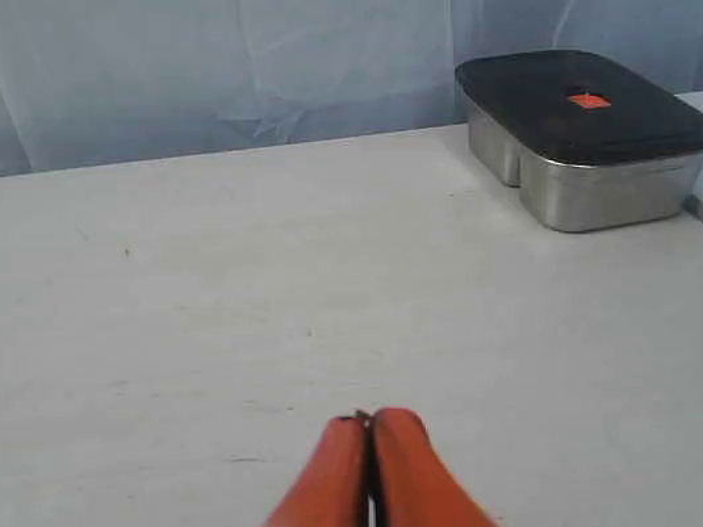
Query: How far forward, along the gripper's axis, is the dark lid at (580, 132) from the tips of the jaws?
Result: 15.9 in from the fingertips.
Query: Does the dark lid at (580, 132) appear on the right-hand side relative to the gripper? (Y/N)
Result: Y
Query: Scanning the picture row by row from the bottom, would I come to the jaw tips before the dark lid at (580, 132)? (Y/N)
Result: Y.
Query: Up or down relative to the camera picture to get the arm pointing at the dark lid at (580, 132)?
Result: Camera frame says up.
